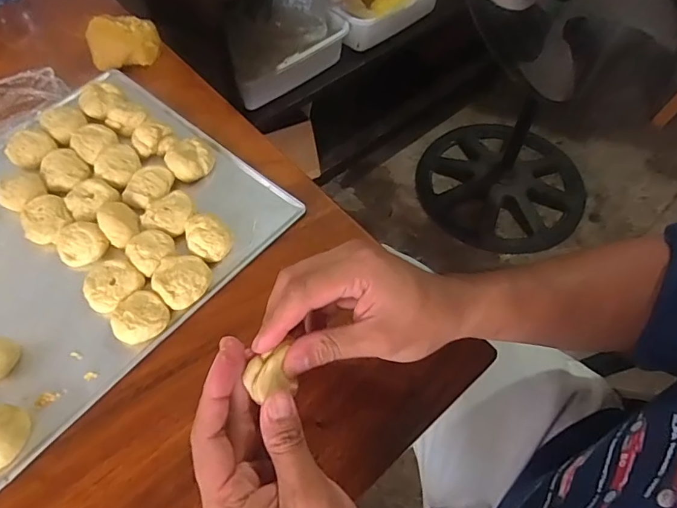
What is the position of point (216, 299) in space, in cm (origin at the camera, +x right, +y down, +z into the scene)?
(-11.2, 4.1, 42.7)

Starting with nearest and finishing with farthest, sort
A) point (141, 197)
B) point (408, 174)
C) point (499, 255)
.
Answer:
point (141, 197) → point (499, 255) → point (408, 174)

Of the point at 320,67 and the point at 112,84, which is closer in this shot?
the point at 112,84

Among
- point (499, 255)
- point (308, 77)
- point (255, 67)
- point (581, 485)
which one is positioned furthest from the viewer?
point (499, 255)

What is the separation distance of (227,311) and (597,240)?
1.287 m

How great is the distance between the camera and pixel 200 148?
1.657 ft

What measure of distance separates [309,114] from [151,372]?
2.772 ft

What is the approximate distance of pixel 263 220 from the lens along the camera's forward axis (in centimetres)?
47.8

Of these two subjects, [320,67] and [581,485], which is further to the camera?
[320,67]

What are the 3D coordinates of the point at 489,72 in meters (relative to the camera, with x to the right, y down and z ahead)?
(0.498, -0.597, 1.532)

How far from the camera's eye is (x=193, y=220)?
44.9 centimetres

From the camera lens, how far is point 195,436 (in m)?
0.262

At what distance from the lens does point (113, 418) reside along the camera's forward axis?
1.238ft

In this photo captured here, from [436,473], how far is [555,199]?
1135 millimetres

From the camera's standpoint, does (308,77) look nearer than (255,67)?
No

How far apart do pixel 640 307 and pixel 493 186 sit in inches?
41.81

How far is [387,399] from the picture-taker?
39.9 cm

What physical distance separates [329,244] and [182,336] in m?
0.163

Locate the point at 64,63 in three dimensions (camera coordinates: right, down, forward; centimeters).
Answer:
(-36.0, -25.1, 61.2)

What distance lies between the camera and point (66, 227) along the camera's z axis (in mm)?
449

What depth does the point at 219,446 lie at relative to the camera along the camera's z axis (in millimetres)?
260

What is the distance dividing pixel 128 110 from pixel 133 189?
111 mm

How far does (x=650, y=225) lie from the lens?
1.423 m
